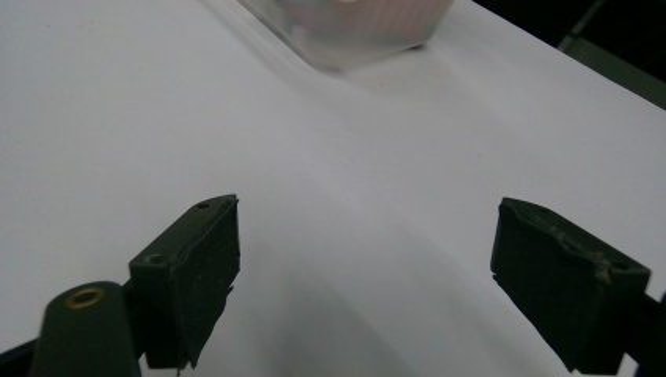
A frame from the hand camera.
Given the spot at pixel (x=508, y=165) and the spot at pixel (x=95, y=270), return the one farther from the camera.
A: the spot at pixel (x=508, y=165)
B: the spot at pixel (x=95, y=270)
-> A: the spot at pixel (x=508, y=165)
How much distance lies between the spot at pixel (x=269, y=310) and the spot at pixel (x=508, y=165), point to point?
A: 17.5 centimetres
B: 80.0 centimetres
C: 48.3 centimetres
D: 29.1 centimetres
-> A: 17.5 centimetres
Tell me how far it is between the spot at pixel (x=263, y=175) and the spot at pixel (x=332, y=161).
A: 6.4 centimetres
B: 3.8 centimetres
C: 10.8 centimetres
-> B: 3.8 centimetres
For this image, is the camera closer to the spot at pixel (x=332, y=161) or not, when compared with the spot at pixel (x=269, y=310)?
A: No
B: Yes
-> A: No
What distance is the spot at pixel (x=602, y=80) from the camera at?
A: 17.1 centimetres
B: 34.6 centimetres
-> B: 34.6 centimetres
